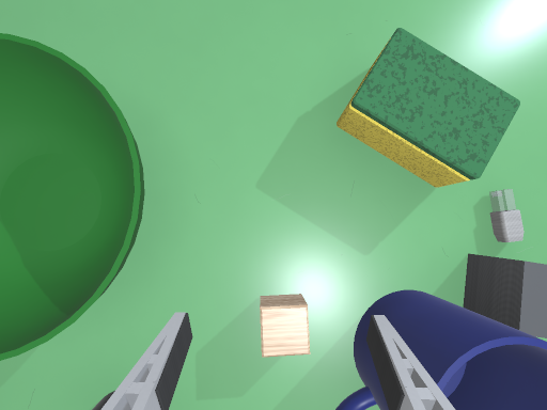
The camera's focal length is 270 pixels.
the mug alignment move from the gripper axis (cm) = 7 right, 2 down
fingertip closer (the cube seen at x=284, y=326 or the block seen at x=508, y=292) = cube
gripper-frame in-plane gripper move to the bowl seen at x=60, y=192 (cm) = 15 left, 1 up
